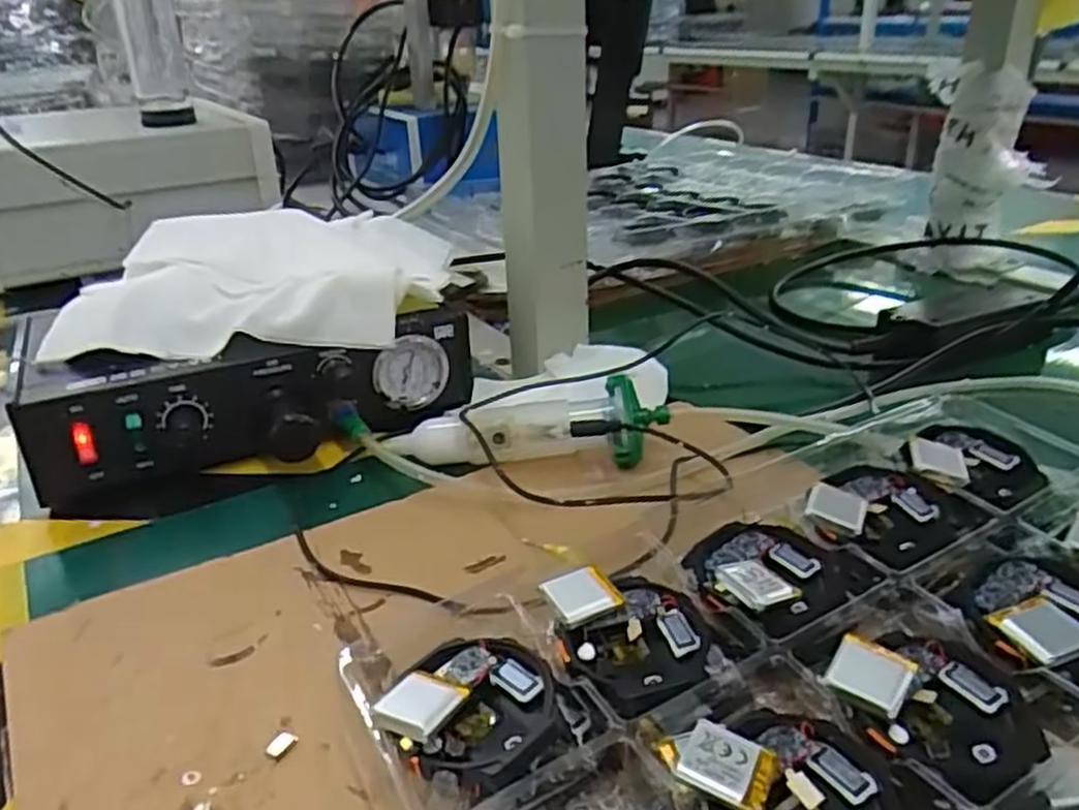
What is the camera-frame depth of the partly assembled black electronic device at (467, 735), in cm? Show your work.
Edges: (416, 770), (541, 658)
Physical span parallel to the image plane: about 5.0 cm
Apparent span = sqrt((541 - 416)^2 + (770 - 658)^2) = 168 px
Focal length: about 810 px
Distance from the camera = focal length * physical span / apparent span = 810 * 5.0 / 168 = 24.1 cm
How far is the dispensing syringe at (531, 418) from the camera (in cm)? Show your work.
Edges: (425, 421), (666, 423)
Physical span parallel to the image plane: about 12.8 cm
Apparent span = sqrt((666 - 425)^2 + (423 - 421)^2) = 241 px
Distance from the camera = focal length * physical span / apparent span = 810 * 12.8 / 241 = 43.0 cm
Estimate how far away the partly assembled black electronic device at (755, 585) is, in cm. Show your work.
Edges: (700, 540), (832, 611)
Physical span parallel to the image plane: about 5.3 cm
Apparent span = sqrt((832 - 700)^2 + (611 - 540)^2) = 150 px
Distance from the camera = focal length * physical span / apparent span = 810 * 5.3 / 150 = 28.6 cm
